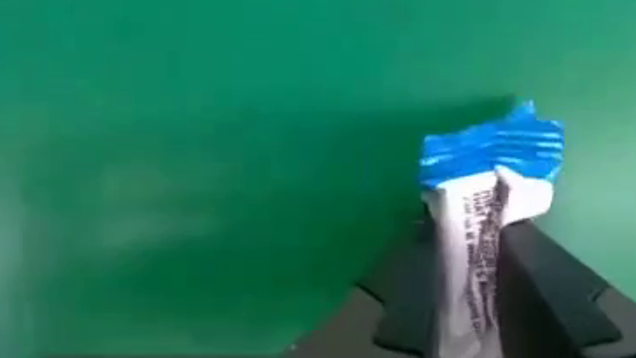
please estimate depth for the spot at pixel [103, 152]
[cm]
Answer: 11.0 cm
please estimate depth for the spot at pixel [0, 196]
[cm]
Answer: 10.9 cm
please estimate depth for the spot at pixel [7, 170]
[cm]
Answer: 10.8 cm
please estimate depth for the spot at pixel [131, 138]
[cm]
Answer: 11.0 cm
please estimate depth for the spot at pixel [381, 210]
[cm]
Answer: 11.3 cm
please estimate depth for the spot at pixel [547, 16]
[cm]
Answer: 11.0 cm
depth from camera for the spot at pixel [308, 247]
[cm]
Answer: 11.3 cm
